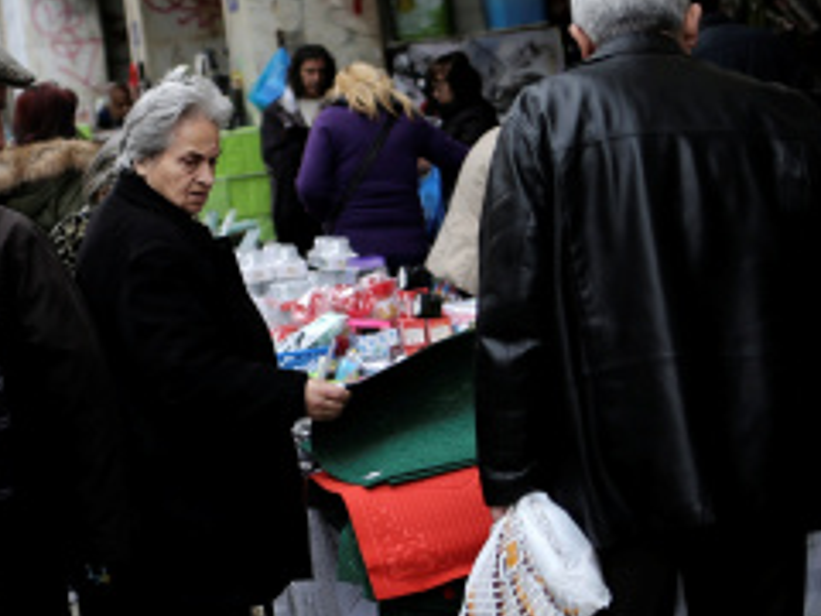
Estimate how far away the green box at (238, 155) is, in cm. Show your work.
Opposite edges: (241, 126), (241, 177)
Physical size ≈ 26.1 cm
Size in pixels = 177 - 126 = 51 px
Focal length ≈ 1780 px
Distance = focal length * physical size / size in pixels = 1780 * 26.1 / 51 = 910.9 cm
